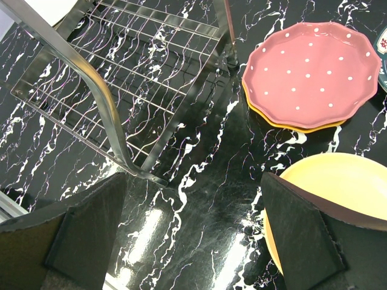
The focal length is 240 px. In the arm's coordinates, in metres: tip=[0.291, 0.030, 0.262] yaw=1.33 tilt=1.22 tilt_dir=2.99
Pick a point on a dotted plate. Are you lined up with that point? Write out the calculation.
Dotted plate: at (308, 72)
Where the gripper would land, going straight down: (231, 210)
Gap right in the picture ~ 0.140 m
Gap up in the picture ~ 0.213 m
Picture right, in the arm's axes = (cos(yaw), sin(yaw)) = (cos(1.33), sin(1.33)) = (0.238, 0.971)
Picture up, in the arm's axes = (-sin(yaw), cos(yaw)) = (-0.971, 0.238)
Move = gap right * picture right + gap up * picture up = 0.140 * (0.238, 0.971) + 0.213 * (-0.971, 0.238) = (-0.174, 0.187) m
New position = tip + move = (0.291, 0.030) + (-0.174, 0.187) = (0.117, 0.217) m
Length of the move = sqrt((-0.174)**2 + 0.187**2) = 0.255 m
Lined up (within 0.02 m)? 0.255 >= 0.02, so no
